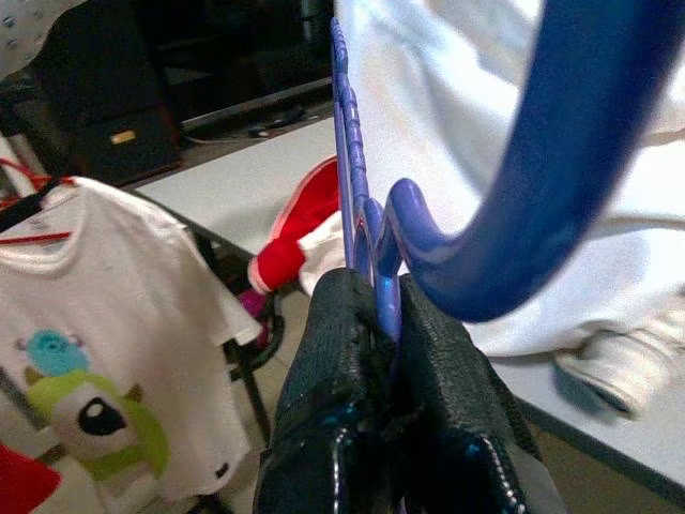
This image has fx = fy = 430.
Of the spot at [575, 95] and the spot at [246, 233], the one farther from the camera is the spot at [246, 233].
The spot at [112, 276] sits 61 cm from the camera.
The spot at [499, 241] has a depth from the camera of 6 cm.
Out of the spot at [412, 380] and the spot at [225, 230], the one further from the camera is the spot at [225, 230].
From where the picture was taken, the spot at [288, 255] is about 40 cm away.
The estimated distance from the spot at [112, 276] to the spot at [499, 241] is 64 cm.
